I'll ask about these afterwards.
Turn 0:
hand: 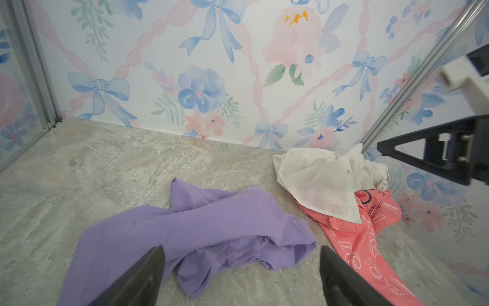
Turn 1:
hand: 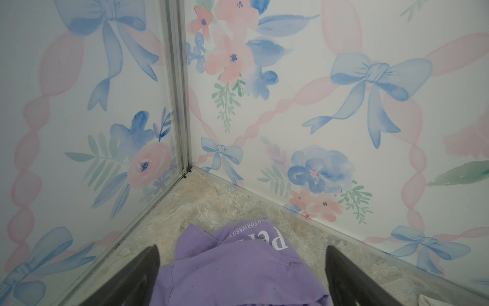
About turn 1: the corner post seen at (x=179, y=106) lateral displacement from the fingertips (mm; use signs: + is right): -156
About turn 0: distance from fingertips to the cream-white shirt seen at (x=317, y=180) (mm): 426
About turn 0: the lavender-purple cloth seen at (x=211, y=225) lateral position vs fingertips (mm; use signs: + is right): -46
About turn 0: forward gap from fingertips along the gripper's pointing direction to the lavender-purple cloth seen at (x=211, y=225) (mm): 145
